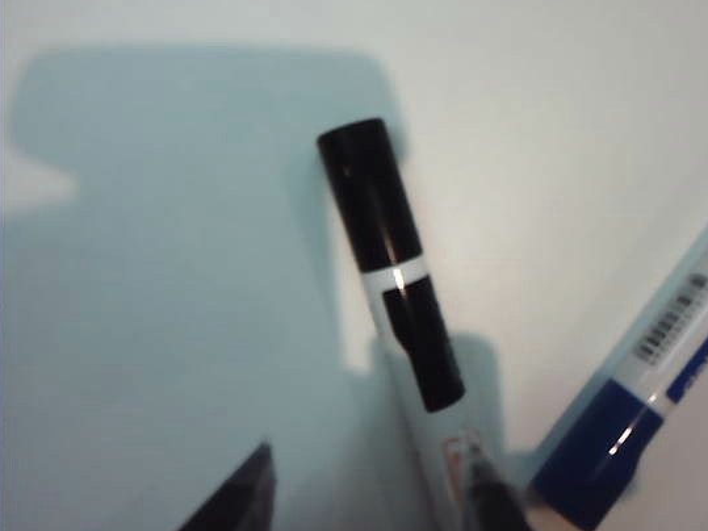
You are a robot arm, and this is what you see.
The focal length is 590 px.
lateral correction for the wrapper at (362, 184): not in view
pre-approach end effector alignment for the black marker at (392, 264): right: 0.1cm, up: 1.2cm
